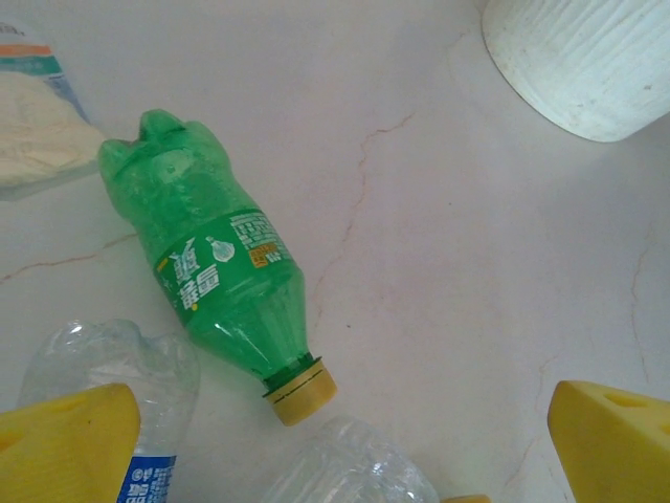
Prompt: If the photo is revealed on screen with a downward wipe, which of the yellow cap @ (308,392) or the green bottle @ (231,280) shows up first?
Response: the green bottle

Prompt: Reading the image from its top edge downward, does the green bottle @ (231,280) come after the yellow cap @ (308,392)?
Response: no

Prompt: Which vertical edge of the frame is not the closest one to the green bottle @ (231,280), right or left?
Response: right

